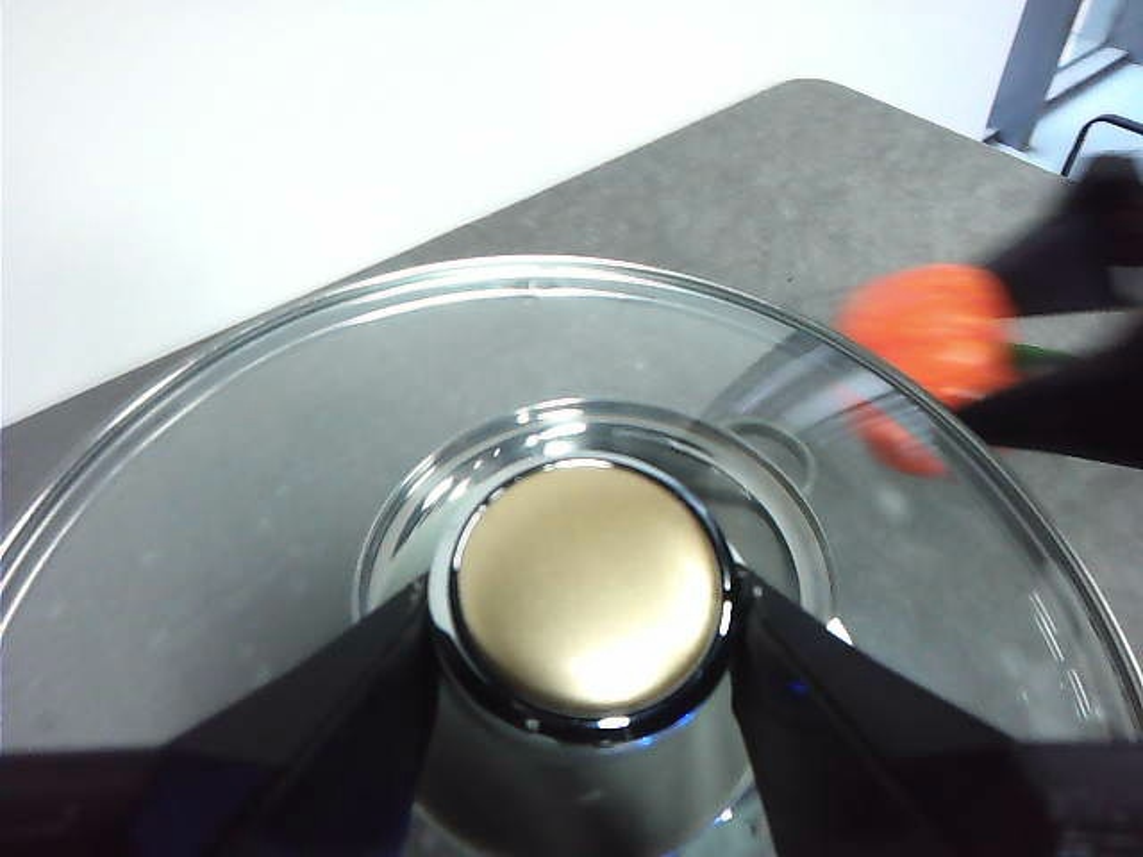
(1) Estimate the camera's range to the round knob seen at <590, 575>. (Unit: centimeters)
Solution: The round knob seen at <590, 575> sits about 10.7 centimeters away.
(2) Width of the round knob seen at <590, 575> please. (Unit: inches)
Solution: Around 1.4 inches, I'd say.
